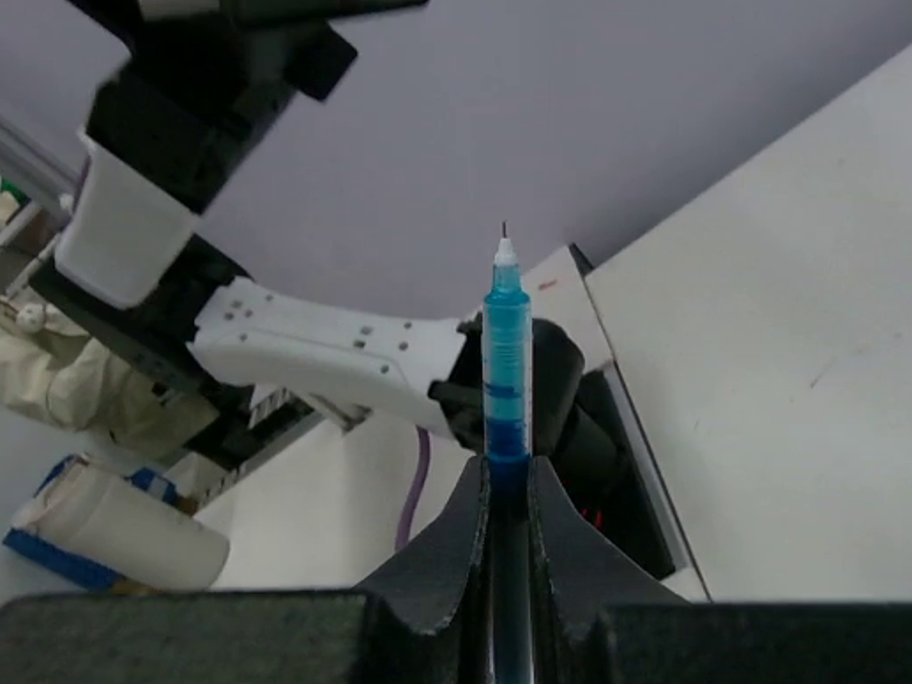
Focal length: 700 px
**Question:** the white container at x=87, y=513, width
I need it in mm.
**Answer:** roughly 81 mm

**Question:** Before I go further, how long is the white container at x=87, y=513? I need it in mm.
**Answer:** roughly 187 mm

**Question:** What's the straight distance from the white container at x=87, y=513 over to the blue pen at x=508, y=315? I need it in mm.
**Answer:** roughly 693 mm

